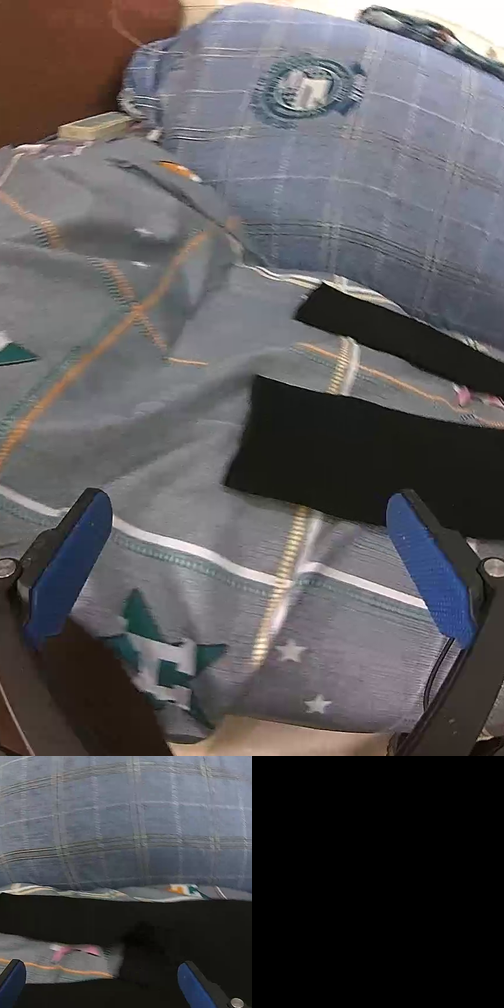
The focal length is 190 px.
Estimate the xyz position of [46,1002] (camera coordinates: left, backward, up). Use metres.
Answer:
(0.078, -0.156, -0.121)

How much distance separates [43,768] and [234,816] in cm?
40.9

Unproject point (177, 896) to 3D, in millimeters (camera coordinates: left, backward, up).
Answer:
(-100, -361, -26)

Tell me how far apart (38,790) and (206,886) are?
0.410 metres

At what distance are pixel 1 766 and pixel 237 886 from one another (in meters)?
0.612

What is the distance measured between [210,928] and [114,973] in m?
0.130

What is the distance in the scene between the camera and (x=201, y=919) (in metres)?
0.232

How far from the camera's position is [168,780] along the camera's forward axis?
0.340 meters

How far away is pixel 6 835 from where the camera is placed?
35.7 cm

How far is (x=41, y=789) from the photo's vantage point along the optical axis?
1.115 ft

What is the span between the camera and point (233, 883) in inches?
15.30

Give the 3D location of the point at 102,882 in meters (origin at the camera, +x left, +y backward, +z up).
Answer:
(0.048, -0.398, -0.001)

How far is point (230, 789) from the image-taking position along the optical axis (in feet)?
1.103

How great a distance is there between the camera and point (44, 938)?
0.244m

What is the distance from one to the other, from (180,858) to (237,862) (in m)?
0.135

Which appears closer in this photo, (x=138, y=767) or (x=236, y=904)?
(x=236, y=904)

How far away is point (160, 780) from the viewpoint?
34.0cm

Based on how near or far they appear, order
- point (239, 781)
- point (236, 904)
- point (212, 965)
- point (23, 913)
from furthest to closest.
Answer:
point (239, 781) → point (23, 913) → point (236, 904) → point (212, 965)

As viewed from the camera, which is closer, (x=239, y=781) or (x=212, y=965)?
(x=212, y=965)

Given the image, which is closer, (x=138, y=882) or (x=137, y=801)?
(x=137, y=801)

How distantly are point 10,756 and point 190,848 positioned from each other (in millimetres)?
452

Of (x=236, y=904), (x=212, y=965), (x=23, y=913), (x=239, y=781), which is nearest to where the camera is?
(x=212, y=965)

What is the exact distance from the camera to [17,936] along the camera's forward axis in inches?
9.82
